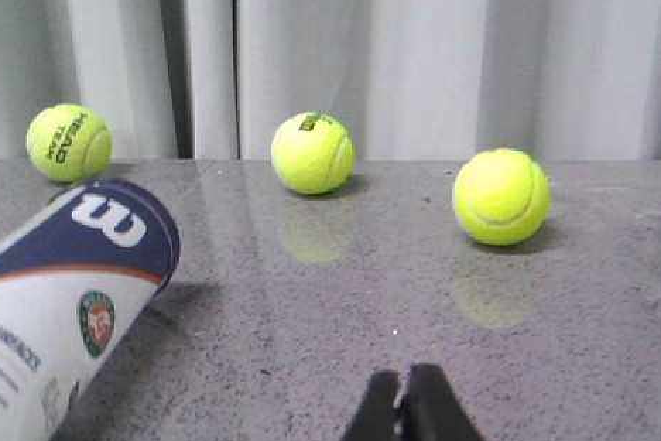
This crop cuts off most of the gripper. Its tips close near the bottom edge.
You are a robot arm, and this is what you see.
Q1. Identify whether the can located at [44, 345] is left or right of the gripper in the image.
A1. left

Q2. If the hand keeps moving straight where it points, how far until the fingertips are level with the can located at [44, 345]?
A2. 146 mm

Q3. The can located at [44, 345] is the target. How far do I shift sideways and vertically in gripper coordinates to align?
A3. left 148 mm / down 70 mm

